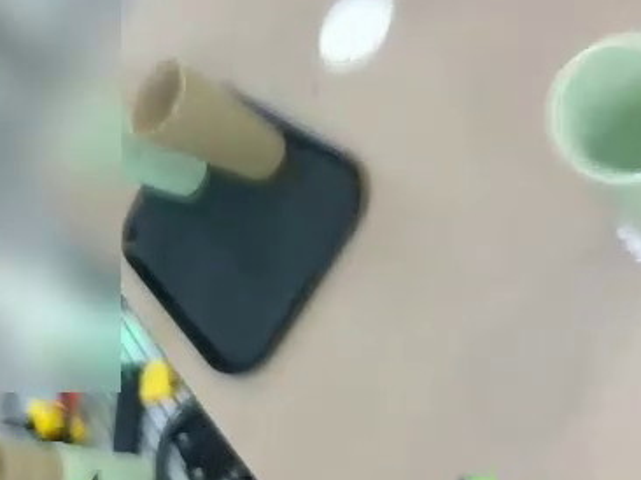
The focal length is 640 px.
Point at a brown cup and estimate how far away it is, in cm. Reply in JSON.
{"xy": [205, 120], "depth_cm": 57.8}
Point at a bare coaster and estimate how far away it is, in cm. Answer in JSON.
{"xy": [354, 25], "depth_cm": 64.6}
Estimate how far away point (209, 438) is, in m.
0.851
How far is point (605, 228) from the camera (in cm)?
43.2
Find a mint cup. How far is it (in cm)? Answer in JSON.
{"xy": [629, 127], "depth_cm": 35.7}
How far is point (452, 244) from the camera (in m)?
0.521
